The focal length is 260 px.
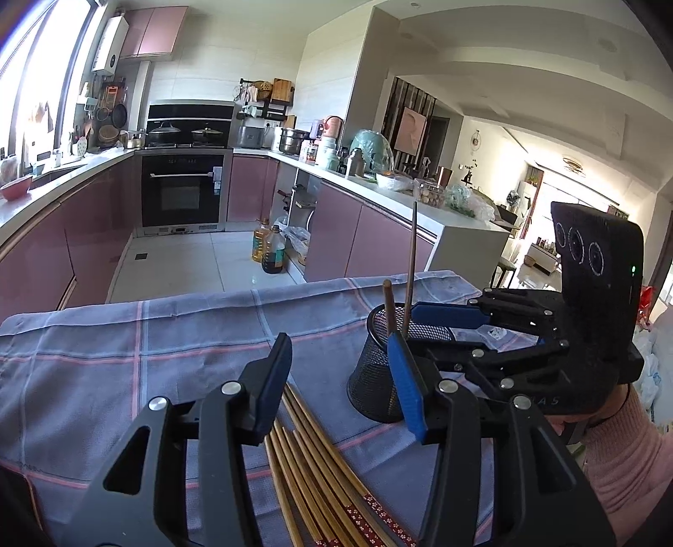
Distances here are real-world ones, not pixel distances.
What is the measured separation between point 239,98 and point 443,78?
2.745 m

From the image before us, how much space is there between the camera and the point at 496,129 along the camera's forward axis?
412.8 centimetres

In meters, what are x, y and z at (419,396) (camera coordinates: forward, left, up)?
(0.075, -0.027, -0.041)

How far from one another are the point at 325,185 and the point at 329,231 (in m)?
0.261

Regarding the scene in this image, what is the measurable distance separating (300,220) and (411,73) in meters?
2.747

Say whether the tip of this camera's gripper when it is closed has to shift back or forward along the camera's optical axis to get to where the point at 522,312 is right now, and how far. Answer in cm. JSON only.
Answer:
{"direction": "forward", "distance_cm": 2.4}

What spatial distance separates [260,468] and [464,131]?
17.056ft

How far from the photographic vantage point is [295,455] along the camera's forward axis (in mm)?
182

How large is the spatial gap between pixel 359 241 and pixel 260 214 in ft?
5.291

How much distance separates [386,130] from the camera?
10.960 ft

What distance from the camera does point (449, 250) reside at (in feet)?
2.693

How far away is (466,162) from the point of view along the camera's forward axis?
13.907 ft

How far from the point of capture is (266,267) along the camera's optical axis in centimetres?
186.4

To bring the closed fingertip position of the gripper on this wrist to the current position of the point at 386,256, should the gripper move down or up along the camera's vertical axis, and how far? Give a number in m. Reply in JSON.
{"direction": "up", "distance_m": 0.094}

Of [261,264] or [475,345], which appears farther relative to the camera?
[261,264]

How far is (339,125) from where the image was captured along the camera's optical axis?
5.426 feet

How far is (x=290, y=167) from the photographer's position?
1.821 metres

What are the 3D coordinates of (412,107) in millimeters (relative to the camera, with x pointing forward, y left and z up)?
(3292, -1128, 2532)

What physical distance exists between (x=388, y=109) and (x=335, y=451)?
395.7cm

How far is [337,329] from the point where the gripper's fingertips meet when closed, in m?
0.227

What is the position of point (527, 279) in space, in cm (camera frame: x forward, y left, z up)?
(340.0, -306.4, -12.2)

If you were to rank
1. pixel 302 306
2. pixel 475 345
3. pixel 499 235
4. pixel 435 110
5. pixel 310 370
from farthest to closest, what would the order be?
pixel 435 110, pixel 499 235, pixel 302 306, pixel 310 370, pixel 475 345

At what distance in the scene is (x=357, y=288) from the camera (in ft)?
1.443

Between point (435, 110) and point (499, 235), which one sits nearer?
point (499, 235)

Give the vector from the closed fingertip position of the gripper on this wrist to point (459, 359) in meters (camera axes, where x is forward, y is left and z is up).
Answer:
(-0.004, -0.068, -0.014)

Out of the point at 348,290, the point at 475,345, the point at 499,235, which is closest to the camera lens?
the point at 475,345

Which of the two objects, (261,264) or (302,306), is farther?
(261,264)
